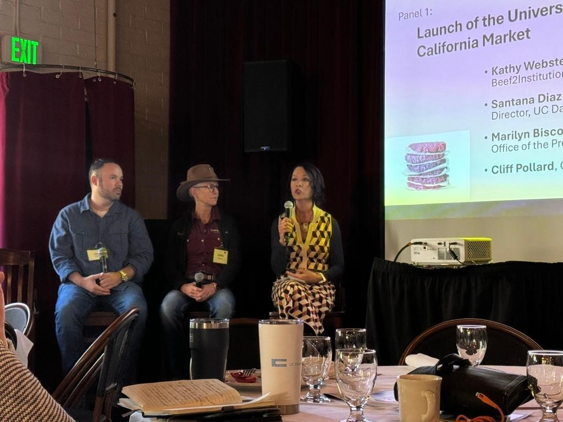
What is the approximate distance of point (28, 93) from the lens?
4184 millimetres

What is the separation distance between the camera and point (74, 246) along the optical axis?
157 inches

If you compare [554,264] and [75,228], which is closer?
[554,264]

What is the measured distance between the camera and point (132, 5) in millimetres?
5133

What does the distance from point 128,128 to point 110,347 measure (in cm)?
288

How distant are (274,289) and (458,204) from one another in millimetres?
1157

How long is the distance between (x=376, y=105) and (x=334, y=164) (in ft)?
1.55

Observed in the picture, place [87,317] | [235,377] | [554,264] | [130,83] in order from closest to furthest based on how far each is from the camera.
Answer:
[235,377]
[554,264]
[87,317]
[130,83]

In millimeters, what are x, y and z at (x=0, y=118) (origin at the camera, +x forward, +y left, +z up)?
(4184, 1677, 549)

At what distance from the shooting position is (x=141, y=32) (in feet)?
17.0

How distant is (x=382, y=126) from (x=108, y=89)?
5.66 ft

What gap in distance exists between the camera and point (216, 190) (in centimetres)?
437

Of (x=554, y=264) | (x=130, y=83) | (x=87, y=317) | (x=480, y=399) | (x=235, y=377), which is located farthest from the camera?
(x=130, y=83)

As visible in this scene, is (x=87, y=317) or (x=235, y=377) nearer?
(x=235, y=377)

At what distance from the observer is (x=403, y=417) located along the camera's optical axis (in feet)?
3.45

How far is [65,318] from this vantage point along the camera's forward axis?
3.77m

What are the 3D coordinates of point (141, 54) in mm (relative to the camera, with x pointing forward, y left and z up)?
(5191, 1035, 1161)

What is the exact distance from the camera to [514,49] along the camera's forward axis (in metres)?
3.79

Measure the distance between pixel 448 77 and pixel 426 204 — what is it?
0.75 meters

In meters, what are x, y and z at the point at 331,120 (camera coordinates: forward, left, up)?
(4.64, -0.33, 0.60)

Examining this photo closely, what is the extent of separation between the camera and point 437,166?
4027 millimetres

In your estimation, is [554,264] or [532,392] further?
[554,264]

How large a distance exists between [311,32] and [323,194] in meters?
1.25
